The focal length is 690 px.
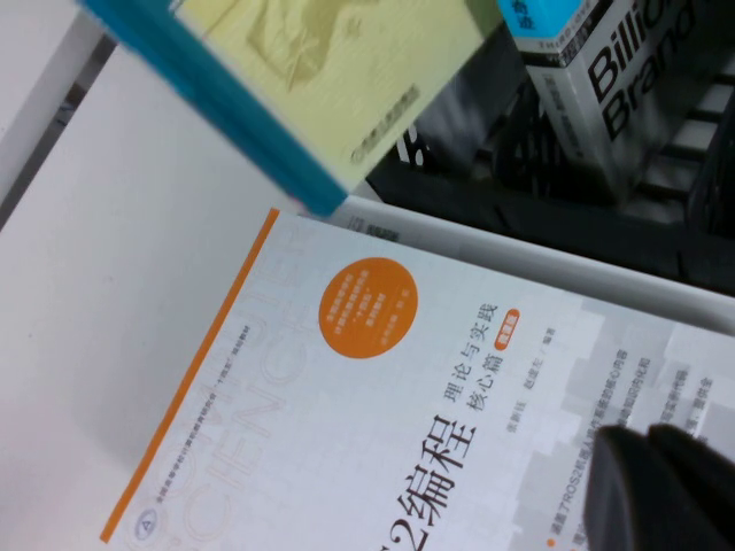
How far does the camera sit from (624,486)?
97mm

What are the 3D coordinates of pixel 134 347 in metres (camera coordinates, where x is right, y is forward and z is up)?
(-0.156, 0.476, -0.038)

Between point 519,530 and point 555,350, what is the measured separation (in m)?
0.072

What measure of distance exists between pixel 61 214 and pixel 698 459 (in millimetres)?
546

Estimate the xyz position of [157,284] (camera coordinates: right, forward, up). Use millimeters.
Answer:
(-145, 489, 5)

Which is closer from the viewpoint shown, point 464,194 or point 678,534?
point 678,534

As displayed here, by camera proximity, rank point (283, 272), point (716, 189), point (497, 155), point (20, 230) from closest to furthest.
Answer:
point (716, 189) < point (497, 155) < point (283, 272) < point (20, 230)

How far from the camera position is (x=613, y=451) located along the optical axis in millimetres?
106

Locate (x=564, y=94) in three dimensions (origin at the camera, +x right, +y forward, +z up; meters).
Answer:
(0.087, 0.306, 0.086)

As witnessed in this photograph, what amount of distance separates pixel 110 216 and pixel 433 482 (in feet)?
1.183

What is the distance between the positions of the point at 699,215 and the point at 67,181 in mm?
479

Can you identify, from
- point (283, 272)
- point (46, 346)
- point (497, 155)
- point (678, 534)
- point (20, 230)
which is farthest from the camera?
point (20, 230)

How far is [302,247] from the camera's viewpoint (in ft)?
1.169

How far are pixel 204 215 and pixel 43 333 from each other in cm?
15.0

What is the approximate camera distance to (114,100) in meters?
0.585

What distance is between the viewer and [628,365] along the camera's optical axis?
10.63 inches

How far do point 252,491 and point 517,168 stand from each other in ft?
0.629

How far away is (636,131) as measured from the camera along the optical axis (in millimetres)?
348

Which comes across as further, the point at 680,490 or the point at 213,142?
the point at 213,142

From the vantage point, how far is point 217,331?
1.165ft

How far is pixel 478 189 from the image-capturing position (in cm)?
31.3

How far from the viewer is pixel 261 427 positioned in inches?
12.72

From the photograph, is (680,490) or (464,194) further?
(464,194)
